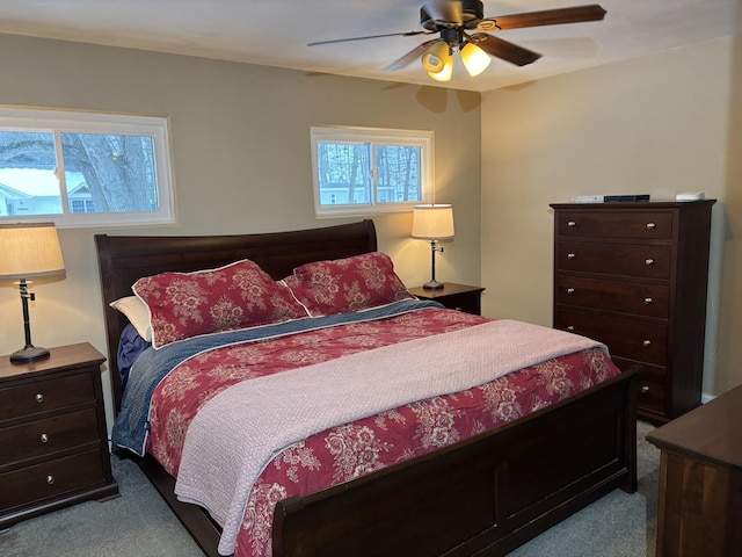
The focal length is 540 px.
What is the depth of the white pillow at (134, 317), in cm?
296.3
